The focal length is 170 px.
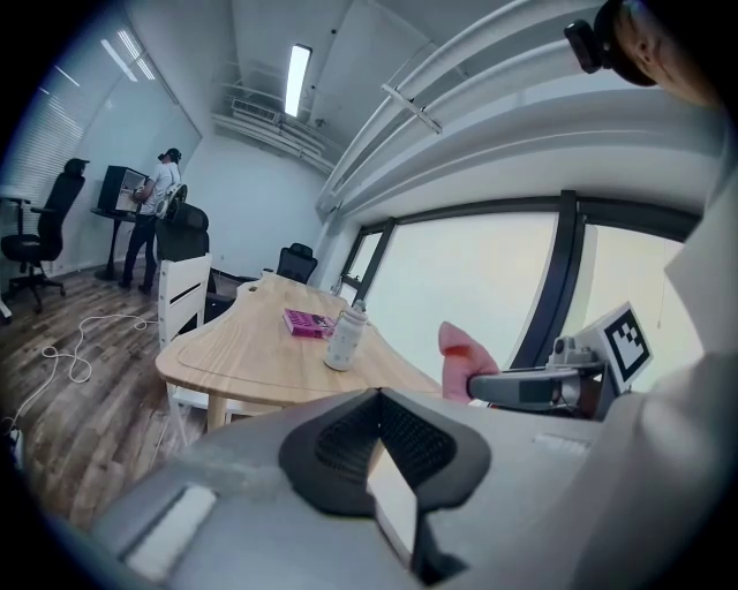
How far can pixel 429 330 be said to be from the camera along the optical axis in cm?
113.8

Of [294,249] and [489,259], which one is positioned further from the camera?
[294,249]

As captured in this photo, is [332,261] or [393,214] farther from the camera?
[332,261]

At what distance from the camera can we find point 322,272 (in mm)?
2749

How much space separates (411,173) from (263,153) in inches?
127.34

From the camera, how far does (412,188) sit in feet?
3.940

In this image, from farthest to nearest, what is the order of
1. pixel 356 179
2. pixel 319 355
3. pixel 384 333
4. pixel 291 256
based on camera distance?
pixel 291 256, pixel 356 179, pixel 384 333, pixel 319 355

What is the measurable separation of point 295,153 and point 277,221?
133.9 cm

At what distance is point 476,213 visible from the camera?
1.044 m

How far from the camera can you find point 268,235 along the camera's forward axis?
2.923 m

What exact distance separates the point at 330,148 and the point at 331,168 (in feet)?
1.327

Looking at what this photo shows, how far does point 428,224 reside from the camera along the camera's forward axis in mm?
1476

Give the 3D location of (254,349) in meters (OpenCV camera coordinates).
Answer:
(-0.287, 0.121, 0.361)

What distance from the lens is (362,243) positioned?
2.585 m

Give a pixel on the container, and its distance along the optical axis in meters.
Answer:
(344,337), 0.429 meters

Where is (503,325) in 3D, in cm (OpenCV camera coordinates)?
(63.9, 12.9, 74.2)

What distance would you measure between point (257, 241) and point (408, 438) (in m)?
3.761

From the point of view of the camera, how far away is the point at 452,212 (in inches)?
46.64
